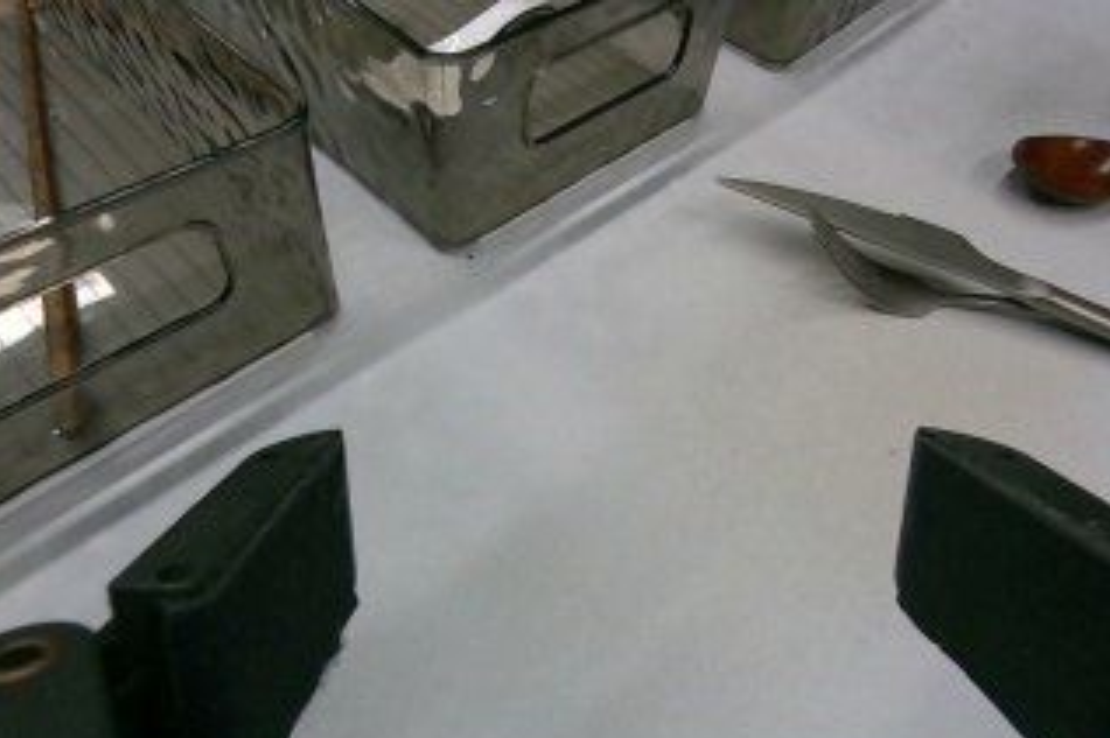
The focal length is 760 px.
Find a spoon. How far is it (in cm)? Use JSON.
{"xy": [1083, 169], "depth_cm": 31.2}
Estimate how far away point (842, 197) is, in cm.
31.7
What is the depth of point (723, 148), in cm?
32.7
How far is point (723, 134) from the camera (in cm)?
33.2
